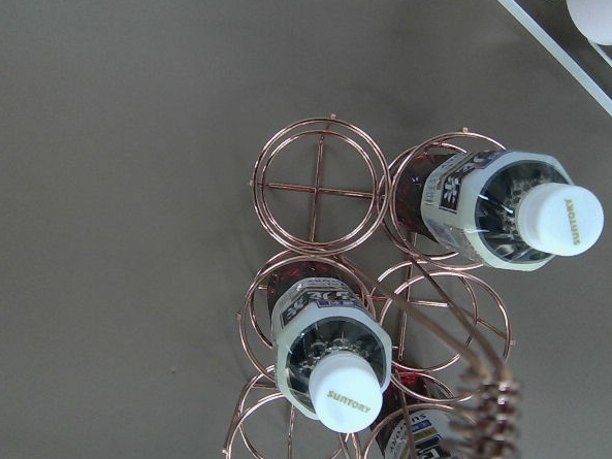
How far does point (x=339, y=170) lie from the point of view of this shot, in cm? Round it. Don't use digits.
forty-four centimetres

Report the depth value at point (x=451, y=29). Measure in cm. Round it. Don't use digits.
forty-three centimetres

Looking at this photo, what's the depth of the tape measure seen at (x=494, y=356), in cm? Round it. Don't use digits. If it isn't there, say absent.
absent

